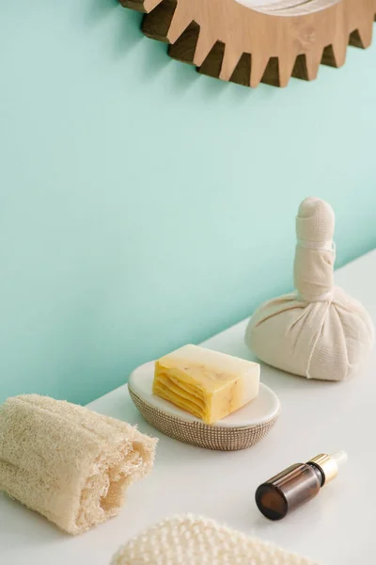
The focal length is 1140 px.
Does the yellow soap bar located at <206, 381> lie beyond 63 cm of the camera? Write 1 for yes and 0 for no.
1
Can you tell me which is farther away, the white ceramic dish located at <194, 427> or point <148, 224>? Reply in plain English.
I'd go with point <148, 224>.
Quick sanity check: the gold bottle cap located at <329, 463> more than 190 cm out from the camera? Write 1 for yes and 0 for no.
0
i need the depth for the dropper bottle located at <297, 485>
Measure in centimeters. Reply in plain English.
Its depth is about 87.3 cm.
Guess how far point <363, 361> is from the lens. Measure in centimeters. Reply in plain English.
Its depth is about 107.4 cm.
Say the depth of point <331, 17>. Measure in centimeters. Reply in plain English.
It's 122.5 cm away.
